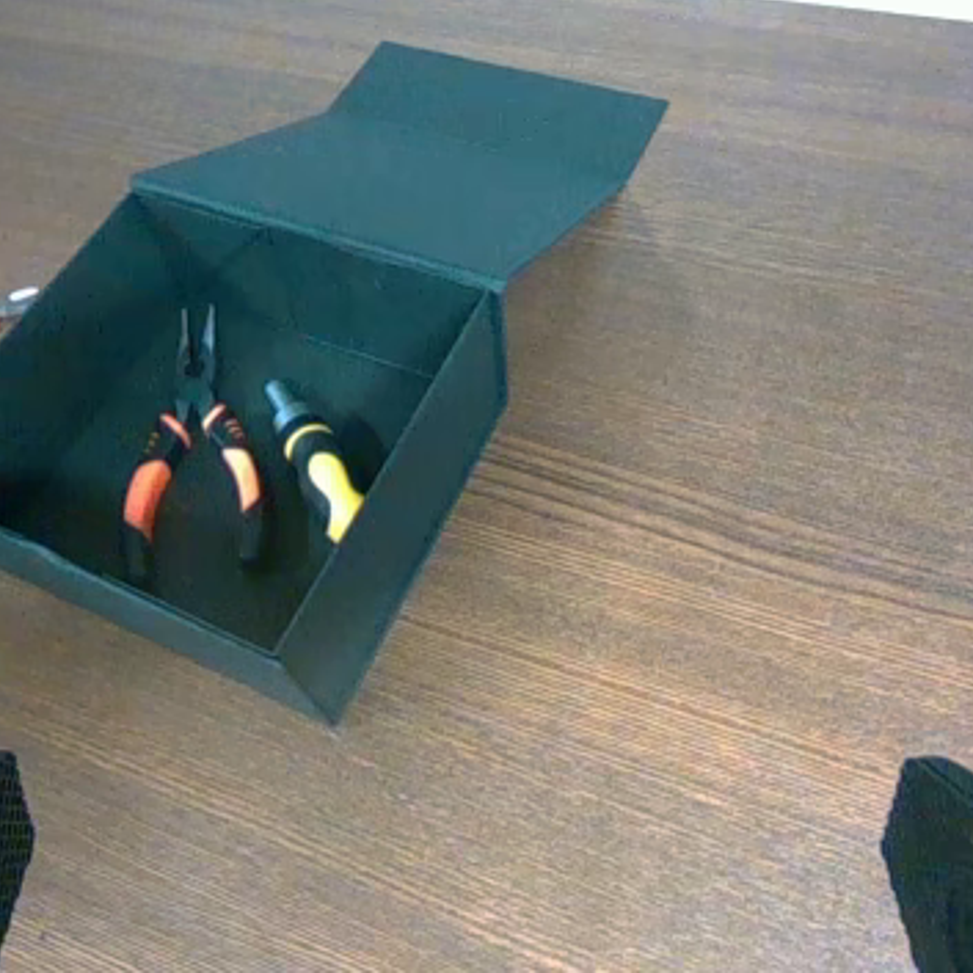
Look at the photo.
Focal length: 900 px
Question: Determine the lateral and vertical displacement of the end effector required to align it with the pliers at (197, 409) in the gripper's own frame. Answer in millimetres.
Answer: 132mm left, 86mm down

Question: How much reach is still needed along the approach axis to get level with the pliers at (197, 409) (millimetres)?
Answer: 350mm

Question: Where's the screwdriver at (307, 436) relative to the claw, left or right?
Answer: left

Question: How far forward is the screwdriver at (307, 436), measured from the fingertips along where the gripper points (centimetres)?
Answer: 31.4cm

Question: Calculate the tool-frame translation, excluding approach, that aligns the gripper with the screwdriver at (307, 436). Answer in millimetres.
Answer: 71mm left, 86mm down

